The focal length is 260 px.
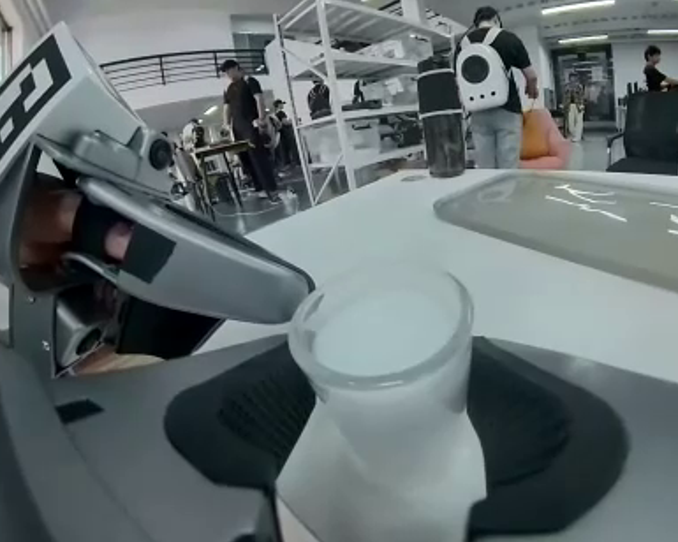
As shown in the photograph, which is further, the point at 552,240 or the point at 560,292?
the point at 552,240

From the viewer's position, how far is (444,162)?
0.497m

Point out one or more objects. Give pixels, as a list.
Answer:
- cup (384, 414)

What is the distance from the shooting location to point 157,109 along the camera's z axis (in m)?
5.824

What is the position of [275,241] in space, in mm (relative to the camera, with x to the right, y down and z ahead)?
(-99, -43, 420)

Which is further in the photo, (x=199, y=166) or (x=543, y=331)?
(x=199, y=166)

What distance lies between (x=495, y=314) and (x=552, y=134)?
245.3 cm

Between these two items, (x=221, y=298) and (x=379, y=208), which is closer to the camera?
(x=221, y=298)

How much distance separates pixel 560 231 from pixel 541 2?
609.9 cm

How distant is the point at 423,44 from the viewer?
81.47 inches

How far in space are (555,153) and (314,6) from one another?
2.233m

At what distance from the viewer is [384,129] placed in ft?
7.278

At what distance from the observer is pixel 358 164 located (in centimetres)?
197.2

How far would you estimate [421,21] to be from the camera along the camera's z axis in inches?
96.98

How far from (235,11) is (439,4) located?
5.971 meters

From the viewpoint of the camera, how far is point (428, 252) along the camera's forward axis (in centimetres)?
27.2

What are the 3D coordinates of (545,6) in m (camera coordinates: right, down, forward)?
(3.580, -4.665, 2.343)

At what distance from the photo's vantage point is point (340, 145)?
71.03 inches
